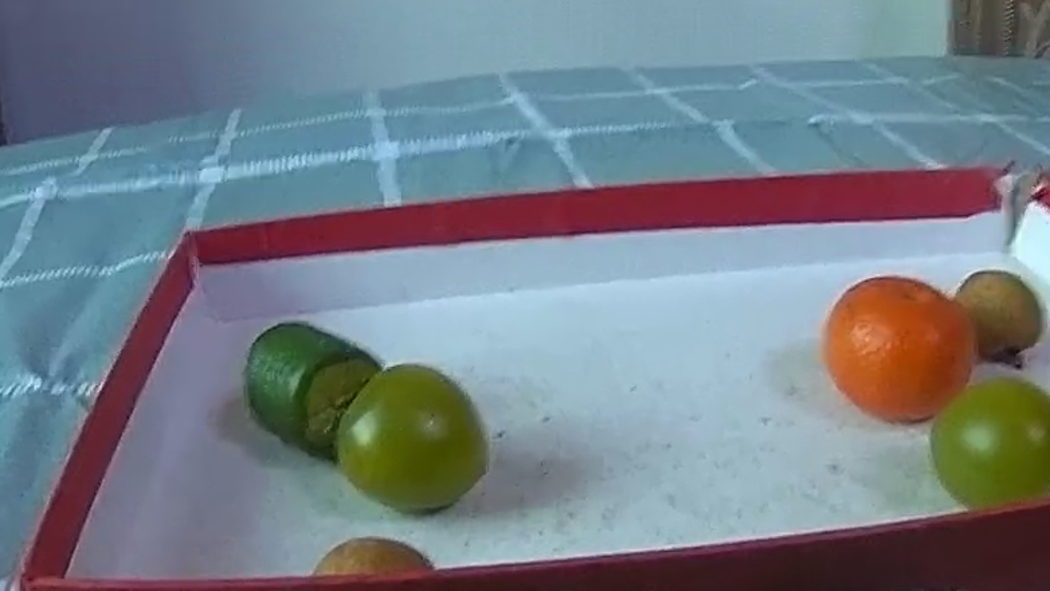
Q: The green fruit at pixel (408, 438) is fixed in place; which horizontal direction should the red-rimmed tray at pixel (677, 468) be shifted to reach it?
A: left
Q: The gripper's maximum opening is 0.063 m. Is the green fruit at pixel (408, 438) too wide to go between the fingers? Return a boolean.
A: False
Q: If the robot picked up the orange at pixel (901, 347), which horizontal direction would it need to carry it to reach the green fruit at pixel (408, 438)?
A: left
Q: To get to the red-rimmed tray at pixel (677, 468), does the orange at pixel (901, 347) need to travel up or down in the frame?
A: down
